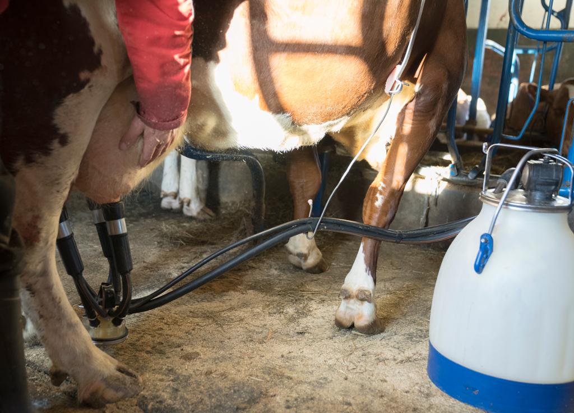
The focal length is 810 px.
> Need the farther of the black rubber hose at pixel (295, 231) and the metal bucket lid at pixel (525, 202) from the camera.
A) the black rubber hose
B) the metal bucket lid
A
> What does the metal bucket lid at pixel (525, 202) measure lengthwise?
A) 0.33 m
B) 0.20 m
B
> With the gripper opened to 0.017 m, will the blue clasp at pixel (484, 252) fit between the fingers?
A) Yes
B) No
B
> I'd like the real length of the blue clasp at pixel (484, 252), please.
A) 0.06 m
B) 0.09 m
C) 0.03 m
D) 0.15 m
B
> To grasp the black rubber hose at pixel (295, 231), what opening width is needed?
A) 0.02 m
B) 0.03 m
B
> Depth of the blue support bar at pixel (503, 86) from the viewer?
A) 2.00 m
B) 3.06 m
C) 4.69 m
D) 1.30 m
B
